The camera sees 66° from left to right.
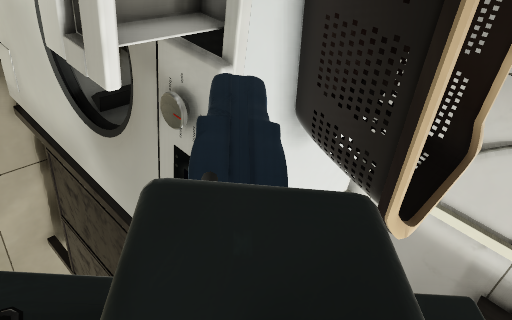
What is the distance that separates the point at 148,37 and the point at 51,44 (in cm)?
9.5

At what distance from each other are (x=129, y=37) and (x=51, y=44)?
8.0cm

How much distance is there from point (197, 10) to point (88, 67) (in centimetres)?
17.4

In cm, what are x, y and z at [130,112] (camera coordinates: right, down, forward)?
(-19.7, -7.5, 61.8)

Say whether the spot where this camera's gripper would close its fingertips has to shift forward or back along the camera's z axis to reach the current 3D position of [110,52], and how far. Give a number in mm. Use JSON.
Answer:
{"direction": "forward", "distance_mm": 151}

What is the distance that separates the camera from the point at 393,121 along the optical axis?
416mm

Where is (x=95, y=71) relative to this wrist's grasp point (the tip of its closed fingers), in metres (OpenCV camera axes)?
(-0.129, -0.047, 0.169)

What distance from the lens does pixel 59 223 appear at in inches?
55.66

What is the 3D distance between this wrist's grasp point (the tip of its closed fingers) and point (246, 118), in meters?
0.037

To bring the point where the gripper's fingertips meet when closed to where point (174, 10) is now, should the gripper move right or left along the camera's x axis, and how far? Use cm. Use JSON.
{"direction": "left", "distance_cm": 8.4}

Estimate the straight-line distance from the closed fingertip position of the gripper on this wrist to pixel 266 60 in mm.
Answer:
312

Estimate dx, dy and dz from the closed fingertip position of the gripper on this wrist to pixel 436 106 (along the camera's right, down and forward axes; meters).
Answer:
(0.174, -0.021, 0.196)

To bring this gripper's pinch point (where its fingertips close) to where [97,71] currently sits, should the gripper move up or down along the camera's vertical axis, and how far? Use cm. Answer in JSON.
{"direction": "up", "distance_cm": 4.7}

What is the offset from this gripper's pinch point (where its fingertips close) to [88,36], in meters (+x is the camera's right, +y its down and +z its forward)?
(-0.129, -0.073, 0.156)

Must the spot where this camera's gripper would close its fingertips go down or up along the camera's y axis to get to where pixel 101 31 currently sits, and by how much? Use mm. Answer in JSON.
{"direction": "up", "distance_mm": 71}

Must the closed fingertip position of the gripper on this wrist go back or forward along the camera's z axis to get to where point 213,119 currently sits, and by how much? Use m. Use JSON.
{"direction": "back", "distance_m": 0.039}

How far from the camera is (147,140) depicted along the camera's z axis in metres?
0.600

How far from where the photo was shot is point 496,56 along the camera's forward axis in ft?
1.820

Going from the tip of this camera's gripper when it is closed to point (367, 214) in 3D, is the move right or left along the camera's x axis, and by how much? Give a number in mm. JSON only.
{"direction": "right", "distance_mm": 22}

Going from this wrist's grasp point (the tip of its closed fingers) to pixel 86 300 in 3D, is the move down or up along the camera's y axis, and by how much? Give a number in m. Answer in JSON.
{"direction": "down", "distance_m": 0.049}
